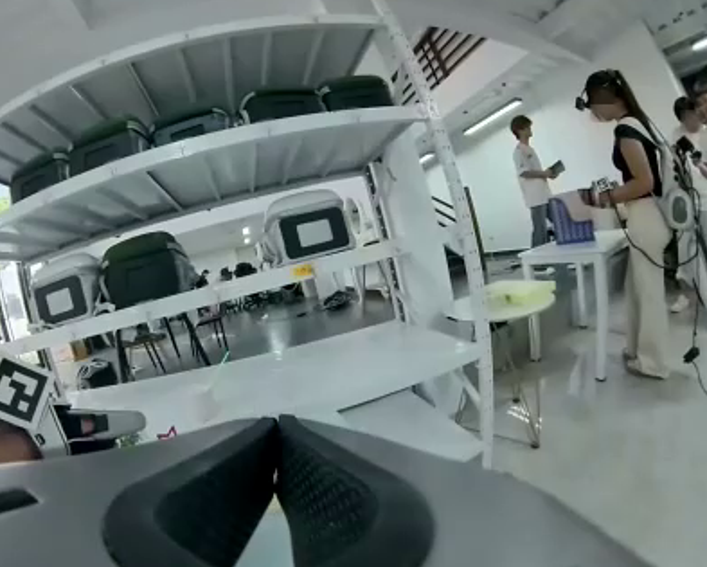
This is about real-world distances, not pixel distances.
The segment joining pixel (497, 80) and pixel (484, 364) has a length of 363.2 cm.
Relative to the camera, pixel (252, 103) sits at a depth of 77.2 cm.
When pixel (420, 400) and pixel (94, 310) are compared by distance to the camera, the closer is pixel (94, 310).
